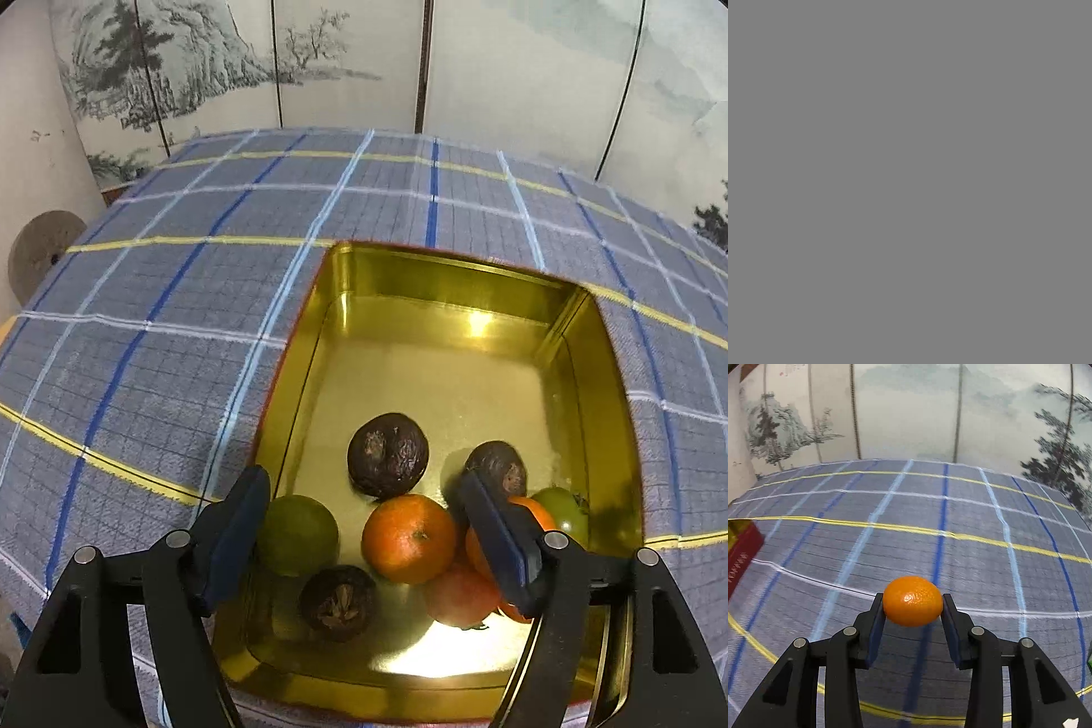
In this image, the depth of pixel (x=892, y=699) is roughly 10 cm.
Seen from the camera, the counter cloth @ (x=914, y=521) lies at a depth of 26 cm.
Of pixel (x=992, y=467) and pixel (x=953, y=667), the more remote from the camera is pixel (x=992, y=467).
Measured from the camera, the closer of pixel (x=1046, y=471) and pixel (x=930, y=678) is pixel (x=930, y=678).
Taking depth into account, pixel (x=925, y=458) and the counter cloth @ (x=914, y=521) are 65 cm apart.
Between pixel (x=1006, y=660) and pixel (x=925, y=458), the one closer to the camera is pixel (x=1006, y=660).
